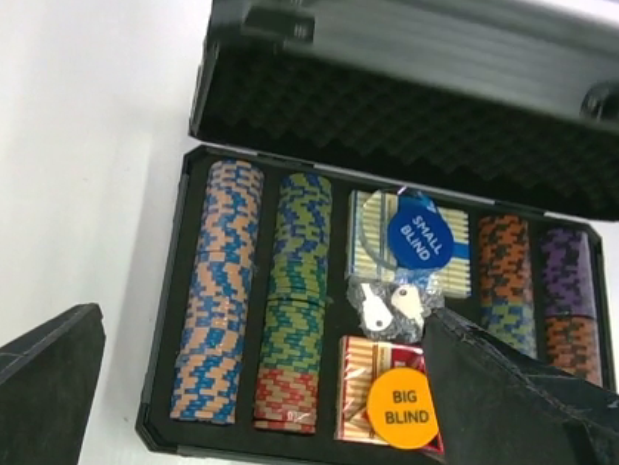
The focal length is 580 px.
Please compute the straight-line distance between the point at [402, 166] and the point at [504, 189].
A. 5.2 cm
B. 7.6 cm
-> B.
Estimate the camera's range to the point at [547, 232].
A. 98.1 cm
B. 45.6 cm
C. 21.2 cm
D. 210.9 cm
-> B.
How far apart are the point at [482, 422] and the point at [575, 297] in real space, point to point?
A. 35.7 cm
B. 21.1 cm
-> A.
Give me the range from the camera to the point at [504, 189].
A. 154.3 cm
B. 43.1 cm
C. 22.8 cm
D. 81.6 cm
-> B.
Taking 20 cm as the threshold, is the point at [541, 332] beyond it from the camera?
A. Yes
B. No
-> A.
Can you tell me which is farther away, the point at [603, 427] or the point at [402, 166]?
A. the point at [402, 166]
B. the point at [603, 427]
-> A.
